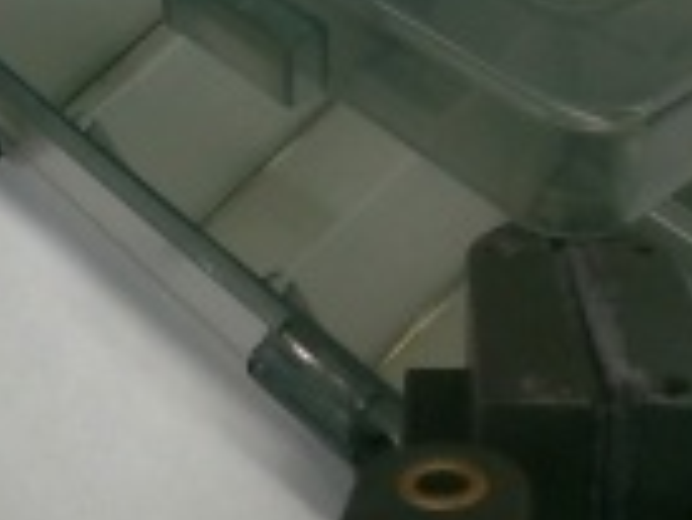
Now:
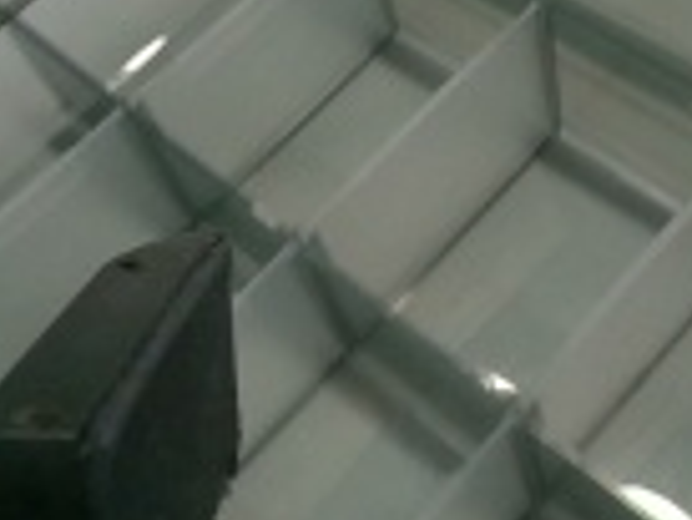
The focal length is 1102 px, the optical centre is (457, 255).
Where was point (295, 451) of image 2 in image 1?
[337, 130]
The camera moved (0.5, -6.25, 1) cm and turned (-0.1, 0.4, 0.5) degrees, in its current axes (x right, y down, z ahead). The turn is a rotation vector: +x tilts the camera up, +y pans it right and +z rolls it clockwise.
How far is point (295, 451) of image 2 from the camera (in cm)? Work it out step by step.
In image 1: (337, 130)
Lens distortion: small
Without the rotation = (337, 130) rotated by (0.1, -0.4, -0.5) degrees = (328, 129)
Disparity in y = 129 - 451 = -322 px
Pixels from centre = 129 - 255 = -126 px
Depth = (focal length * move down - pixels from centre * move ahead) / disparity = (1102 * (-6.25) - (-126) * 1) / (-322) = (-6887.5 - (-126)) / (-322) = -6761.5 / (-322) = 21.0 cm
